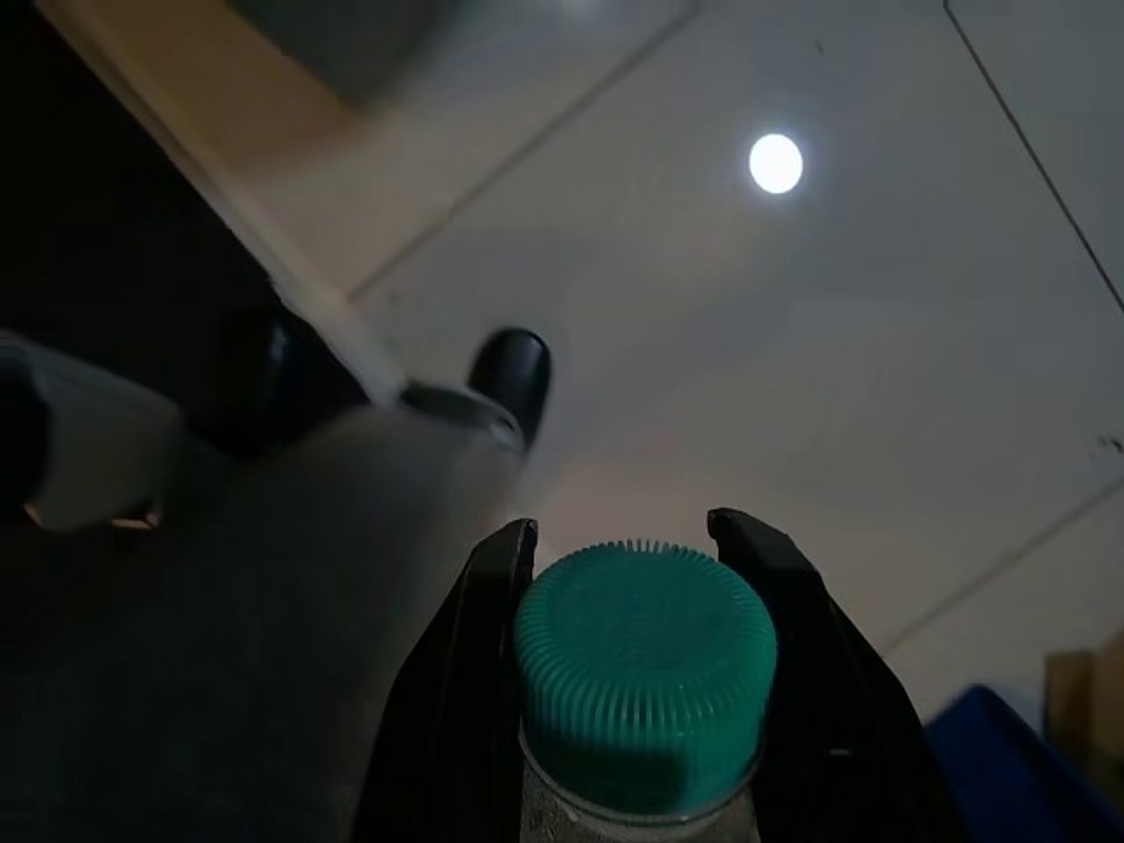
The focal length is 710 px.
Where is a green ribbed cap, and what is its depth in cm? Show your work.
Location: (645, 678)
Edges: (517, 662), (766, 702)
Apparent size = sqrt((766 - 517)^2 + (702 - 662)^2) = 252 px
Real size: about 2.5 cm
Depth = focal length * real size / apparent size = 710 * 2.5 / 252 = 7.0 cm
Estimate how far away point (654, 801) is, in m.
0.068
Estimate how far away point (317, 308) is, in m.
0.613
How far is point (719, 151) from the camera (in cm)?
58.9
